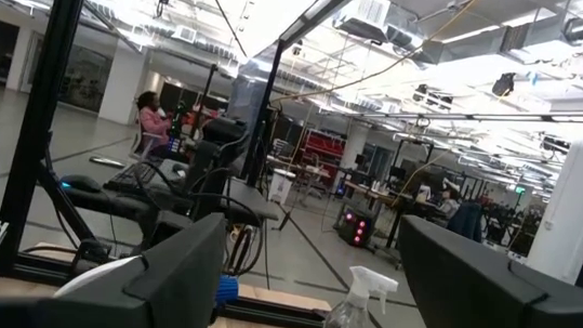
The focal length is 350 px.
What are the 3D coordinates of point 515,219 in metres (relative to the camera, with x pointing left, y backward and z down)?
(-3.390, -5.405, 0.836)

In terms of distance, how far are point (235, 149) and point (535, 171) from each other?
620.7 cm

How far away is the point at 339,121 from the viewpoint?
5693mm

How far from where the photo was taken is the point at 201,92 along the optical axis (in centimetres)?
540.2

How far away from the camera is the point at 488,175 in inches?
219.59

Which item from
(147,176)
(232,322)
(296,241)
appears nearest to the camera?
(232,322)

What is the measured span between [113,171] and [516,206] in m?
5.795

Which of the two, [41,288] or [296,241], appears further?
[296,241]

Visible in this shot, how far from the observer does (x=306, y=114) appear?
18.266 ft

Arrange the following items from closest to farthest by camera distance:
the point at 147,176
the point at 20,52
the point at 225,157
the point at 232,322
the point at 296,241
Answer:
the point at 225,157 < the point at 232,322 < the point at 147,176 < the point at 296,241 < the point at 20,52

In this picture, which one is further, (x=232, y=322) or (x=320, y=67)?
(x=320, y=67)

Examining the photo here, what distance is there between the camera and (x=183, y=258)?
2.92 inches

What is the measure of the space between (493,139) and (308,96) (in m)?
2.979

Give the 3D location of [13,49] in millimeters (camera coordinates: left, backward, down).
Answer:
(4150, -5111, -1713)

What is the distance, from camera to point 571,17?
3.275 m

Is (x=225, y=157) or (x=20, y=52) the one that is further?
(x=20, y=52)

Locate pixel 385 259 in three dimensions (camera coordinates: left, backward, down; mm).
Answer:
(-1373, -5182, 1394)

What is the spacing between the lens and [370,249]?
5422 millimetres

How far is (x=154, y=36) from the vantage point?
209.55 inches

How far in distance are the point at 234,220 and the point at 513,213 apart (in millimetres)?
5523

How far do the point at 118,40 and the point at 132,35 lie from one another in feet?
0.796

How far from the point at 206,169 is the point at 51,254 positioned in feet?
1.567

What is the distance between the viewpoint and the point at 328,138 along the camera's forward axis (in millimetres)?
5632
